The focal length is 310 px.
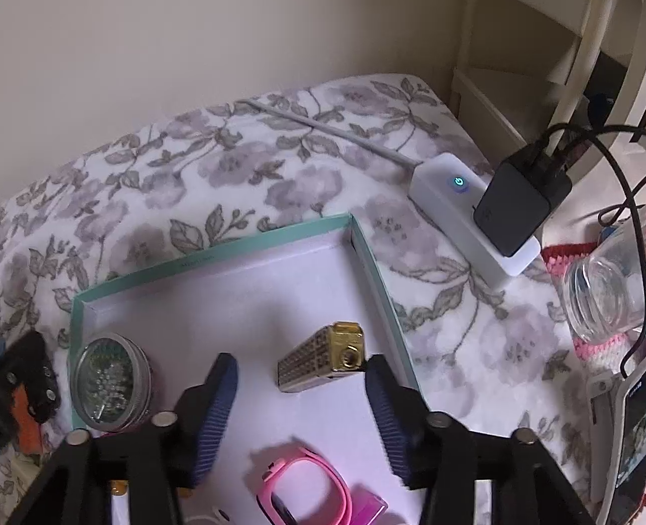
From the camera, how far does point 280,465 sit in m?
0.148

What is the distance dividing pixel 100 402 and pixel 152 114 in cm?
35.8

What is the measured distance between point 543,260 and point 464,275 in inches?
3.51

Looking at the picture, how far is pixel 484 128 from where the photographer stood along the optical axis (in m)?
0.351

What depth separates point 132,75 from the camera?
11.20 inches

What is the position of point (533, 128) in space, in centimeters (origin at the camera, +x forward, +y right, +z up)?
(43.1, 38.8, 24.8)

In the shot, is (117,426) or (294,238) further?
(294,238)

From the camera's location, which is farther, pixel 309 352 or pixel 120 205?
pixel 120 205

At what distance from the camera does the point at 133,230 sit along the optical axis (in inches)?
9.93

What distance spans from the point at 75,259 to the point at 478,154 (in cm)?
43.1

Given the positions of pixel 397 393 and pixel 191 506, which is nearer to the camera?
pixel 397 393

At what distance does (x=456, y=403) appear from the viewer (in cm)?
17.4

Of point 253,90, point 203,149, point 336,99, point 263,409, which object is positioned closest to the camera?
point 263,409

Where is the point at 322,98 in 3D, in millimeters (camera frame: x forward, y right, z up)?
(333, 3, 196)

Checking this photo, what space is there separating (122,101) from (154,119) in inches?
2.18

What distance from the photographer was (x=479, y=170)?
27.2 centimetres

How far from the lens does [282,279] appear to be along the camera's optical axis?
21.9cm

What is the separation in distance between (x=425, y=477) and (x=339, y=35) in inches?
17.01

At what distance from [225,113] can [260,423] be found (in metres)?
0.330

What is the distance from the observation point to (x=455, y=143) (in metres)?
0.292

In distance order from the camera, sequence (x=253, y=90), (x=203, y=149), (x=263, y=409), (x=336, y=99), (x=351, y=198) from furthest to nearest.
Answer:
(x=253, y=90) > (x=336, y=99) > (x=203, y=149) > (x=351, y=198) > (x=263, y=409)

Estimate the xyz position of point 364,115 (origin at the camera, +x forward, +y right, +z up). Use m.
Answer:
(0.314, 0.048, 0.162)

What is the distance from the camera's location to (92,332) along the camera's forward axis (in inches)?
7.76
